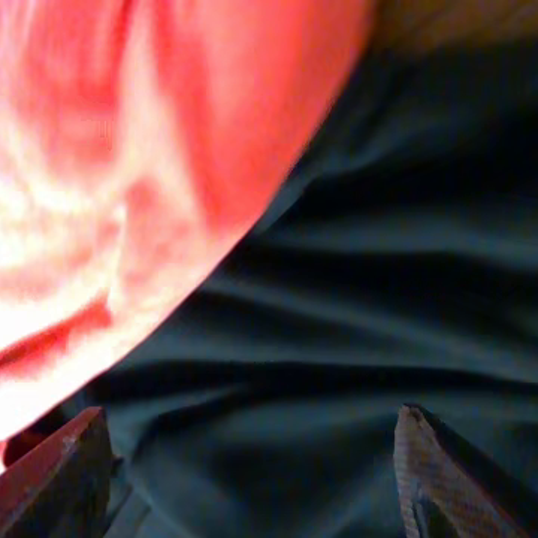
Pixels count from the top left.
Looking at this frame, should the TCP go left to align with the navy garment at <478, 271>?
No
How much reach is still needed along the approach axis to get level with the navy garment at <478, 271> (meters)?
0.077 meters more.
